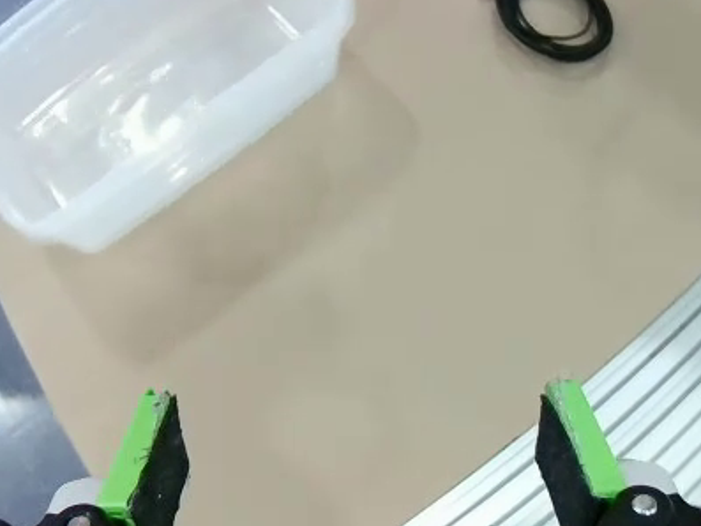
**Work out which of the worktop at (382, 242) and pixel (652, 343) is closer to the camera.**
worktop at (382, 242)

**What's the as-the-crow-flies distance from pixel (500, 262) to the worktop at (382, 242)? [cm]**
10.2

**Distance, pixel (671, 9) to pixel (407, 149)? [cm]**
35.4

